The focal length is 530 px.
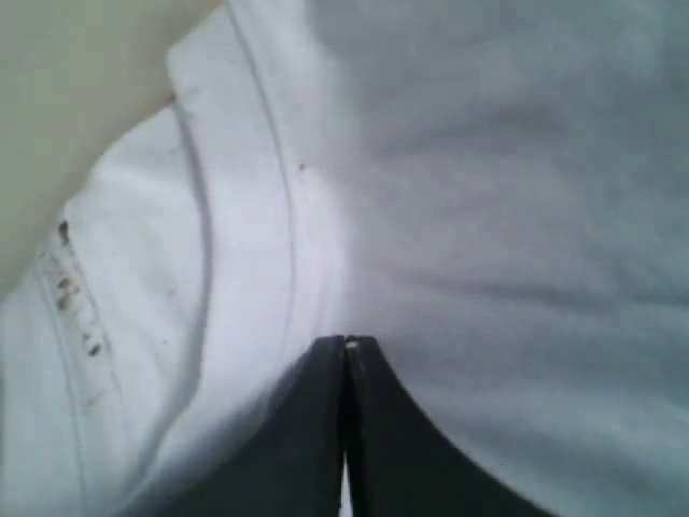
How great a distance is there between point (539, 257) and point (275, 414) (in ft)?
0.26

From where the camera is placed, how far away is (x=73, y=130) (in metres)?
0.16

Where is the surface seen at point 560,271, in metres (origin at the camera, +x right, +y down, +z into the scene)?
(0.052, 0.009, 0.128)

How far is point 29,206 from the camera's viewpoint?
0.537 feet

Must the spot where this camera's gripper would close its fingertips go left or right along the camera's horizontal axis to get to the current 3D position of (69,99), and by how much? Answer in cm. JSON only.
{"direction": "left", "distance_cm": 8.2}

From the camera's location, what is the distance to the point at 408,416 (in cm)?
8.3

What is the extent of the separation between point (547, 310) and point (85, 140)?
0.14 m

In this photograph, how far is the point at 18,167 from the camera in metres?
0.16

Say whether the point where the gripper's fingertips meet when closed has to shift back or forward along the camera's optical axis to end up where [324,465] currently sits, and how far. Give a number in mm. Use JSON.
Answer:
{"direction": "back", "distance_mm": 50}

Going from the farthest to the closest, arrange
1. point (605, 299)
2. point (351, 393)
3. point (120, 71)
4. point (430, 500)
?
1. point (120, 71)
2. point (605, 299)
3. point (351, 393)
4. point (430, 500)

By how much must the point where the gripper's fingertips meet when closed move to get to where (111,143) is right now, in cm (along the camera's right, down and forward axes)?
(-6.8, -5.8, 3.5)

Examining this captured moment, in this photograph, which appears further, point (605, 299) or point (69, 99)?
point (69, 99)

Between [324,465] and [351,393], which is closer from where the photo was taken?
[324,465]

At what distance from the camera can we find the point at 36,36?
160 millimetres

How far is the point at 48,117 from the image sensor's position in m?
0.16

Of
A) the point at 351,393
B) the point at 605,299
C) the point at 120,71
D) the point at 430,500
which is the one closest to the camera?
the point at 430,500

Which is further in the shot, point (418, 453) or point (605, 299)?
point (605, 299)

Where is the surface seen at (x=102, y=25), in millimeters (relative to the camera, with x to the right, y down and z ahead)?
(-68, -60, 153)

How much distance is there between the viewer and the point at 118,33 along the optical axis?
15.2 centimetres

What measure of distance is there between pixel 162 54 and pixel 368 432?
118 millimetres

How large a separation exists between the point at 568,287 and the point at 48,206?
14.8cm

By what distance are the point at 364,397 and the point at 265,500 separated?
0.03 meters

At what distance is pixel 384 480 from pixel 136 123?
0.406 feet

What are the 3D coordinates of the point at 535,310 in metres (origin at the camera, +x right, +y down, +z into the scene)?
(0.047, 0.018, 0.129)

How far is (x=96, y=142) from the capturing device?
156 millimetres

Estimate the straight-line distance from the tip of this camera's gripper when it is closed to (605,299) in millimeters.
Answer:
62

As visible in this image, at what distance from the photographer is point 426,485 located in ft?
0.21
